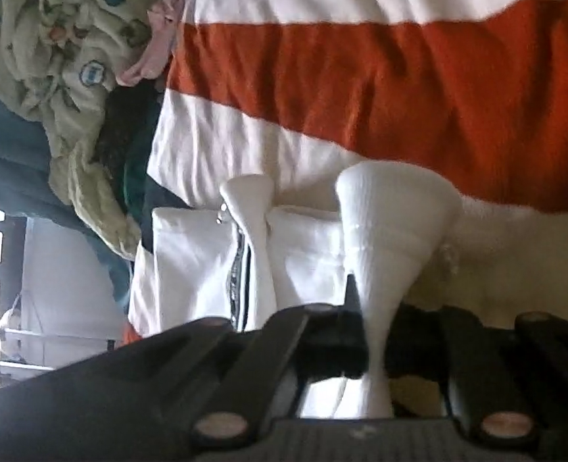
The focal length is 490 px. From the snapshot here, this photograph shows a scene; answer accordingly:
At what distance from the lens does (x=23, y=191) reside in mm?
1479

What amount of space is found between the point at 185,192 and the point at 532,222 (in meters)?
0.411

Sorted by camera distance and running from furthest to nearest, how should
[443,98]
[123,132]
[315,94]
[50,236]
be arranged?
[50,236] > [123,132] > [315,94] > [443,98]

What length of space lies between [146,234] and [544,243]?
531 mm

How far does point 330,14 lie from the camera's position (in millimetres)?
331

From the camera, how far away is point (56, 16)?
114.7 centimetres

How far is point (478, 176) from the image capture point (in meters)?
0.200

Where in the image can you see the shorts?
[200,268]

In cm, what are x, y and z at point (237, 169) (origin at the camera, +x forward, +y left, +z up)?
(43.5, 4.2, 5.4)

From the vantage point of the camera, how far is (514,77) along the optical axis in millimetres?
184

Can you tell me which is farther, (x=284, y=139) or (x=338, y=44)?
(x=284, y=139)

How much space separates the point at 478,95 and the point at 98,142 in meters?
1.245

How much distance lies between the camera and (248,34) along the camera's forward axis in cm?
43.8

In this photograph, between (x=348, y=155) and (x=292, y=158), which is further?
(x=292, y=158)

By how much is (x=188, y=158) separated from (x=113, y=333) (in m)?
1.411

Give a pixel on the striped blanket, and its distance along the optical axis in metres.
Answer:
(555,77), 0.162 metres

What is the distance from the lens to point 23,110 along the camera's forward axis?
1.415 meters

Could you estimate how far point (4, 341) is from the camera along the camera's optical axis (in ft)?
5.068

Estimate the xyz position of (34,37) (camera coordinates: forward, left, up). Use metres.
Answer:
(1.172, 0.725, 0.506)
